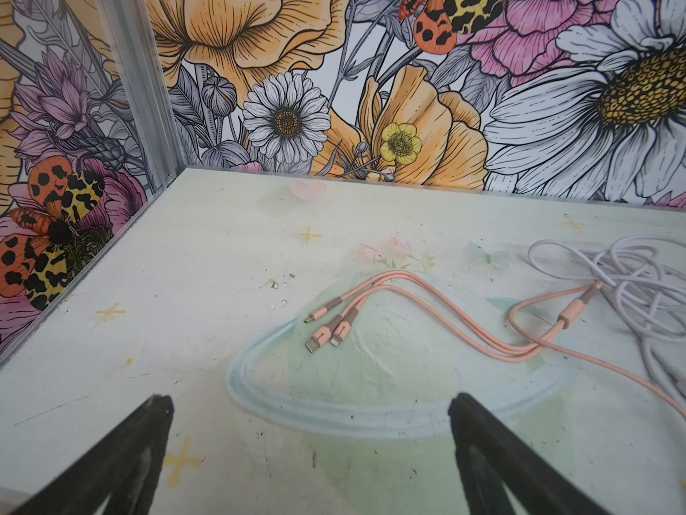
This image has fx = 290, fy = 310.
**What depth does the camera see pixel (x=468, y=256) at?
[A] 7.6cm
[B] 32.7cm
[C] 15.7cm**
B

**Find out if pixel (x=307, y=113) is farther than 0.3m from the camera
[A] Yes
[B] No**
A

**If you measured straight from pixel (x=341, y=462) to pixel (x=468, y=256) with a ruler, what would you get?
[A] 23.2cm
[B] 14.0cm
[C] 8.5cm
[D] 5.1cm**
A

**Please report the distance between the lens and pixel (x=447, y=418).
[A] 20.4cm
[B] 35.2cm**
A

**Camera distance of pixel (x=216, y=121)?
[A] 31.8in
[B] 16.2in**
B

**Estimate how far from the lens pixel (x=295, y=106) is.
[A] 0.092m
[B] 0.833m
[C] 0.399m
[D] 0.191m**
C

